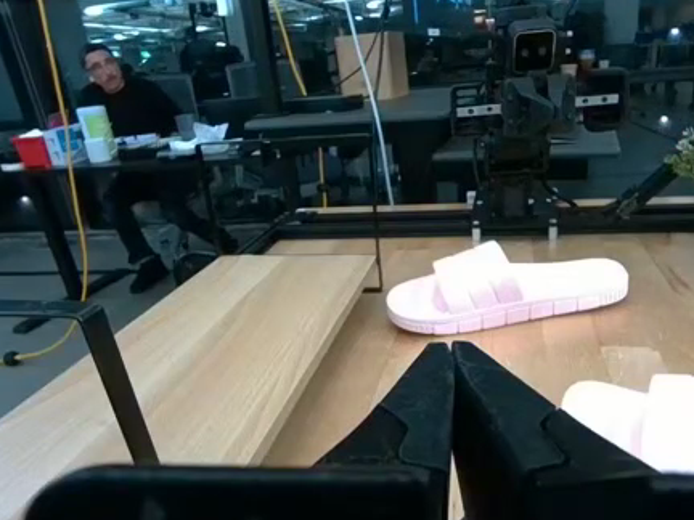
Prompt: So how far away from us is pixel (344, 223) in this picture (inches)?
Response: About 33.9 inches.

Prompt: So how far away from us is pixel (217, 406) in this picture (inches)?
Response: About 14.6 inches.

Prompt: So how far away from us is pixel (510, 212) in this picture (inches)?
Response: About 29.3 inches.

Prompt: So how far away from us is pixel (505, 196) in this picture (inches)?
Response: About 28.9 inches.

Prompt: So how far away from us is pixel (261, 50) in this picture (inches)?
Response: About 48.1 inches.

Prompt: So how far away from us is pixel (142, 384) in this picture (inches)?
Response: About 16.3 inches.

